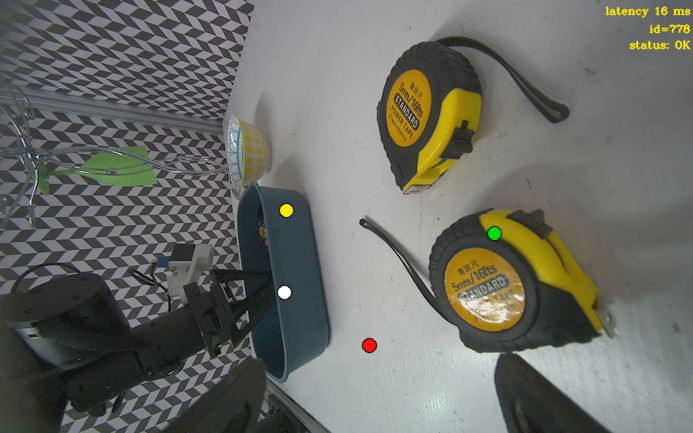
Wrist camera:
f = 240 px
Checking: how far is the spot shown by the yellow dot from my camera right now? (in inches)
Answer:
11.8 inches
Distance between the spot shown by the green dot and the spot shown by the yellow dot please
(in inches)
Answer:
9.5 inches
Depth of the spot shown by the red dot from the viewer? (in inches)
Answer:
9.8 inches
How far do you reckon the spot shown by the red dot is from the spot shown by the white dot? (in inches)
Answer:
4.3 inches
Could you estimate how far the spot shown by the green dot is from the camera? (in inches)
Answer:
4.5 inches
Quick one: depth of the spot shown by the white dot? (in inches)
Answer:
10.9 inches
